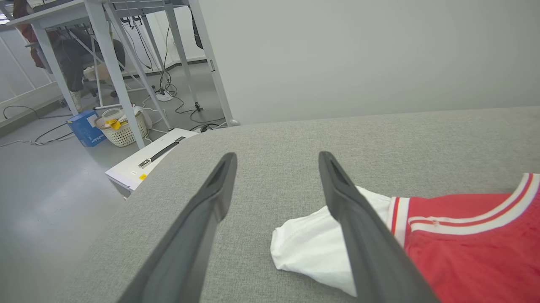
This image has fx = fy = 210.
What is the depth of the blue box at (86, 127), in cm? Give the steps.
Physical size ≈ 19.5 cm
Opposite edges: (79, 113), (95, 144)
Apparent size = √((95 - 79)² + (144 - 113)²) = 35 px
Distance from the camera = focal length × physical size / apparent size = 210 × 19.5 / 35 = 117.0 cm
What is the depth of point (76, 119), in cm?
114.1
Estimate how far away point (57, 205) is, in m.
0.833
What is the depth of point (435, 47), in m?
0.464
